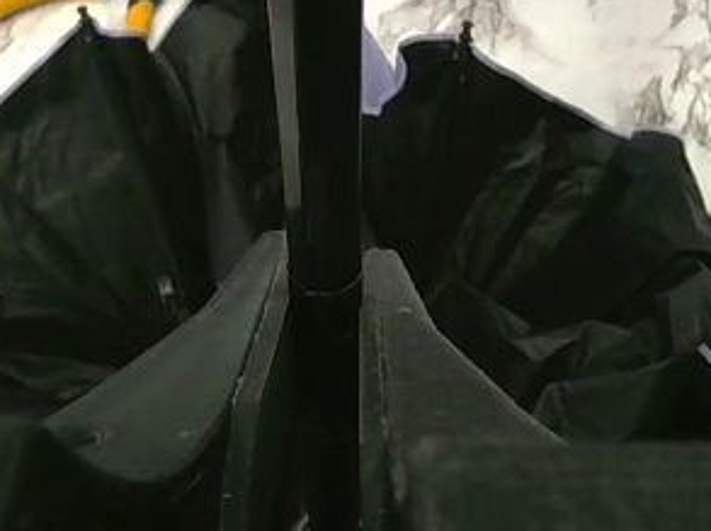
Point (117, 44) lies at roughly 0.353 m from the camera.
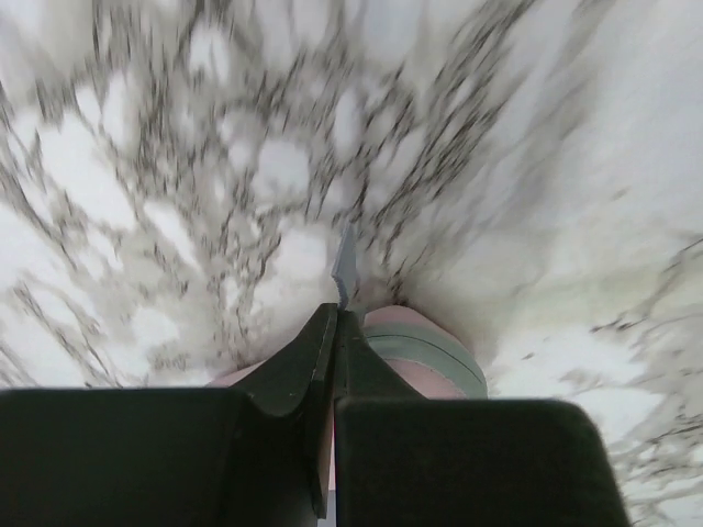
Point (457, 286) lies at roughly 0.185 m from the camera.
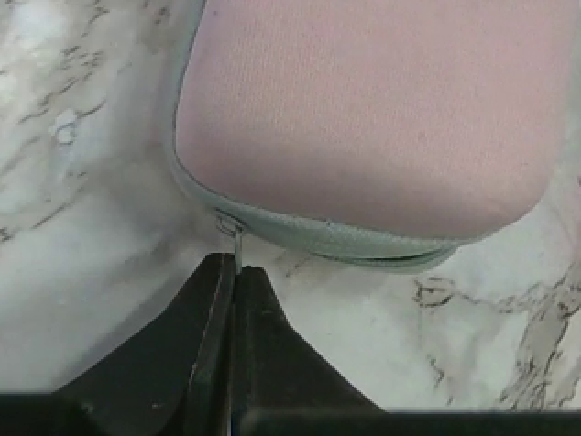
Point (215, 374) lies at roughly 0.091 m from the camera.
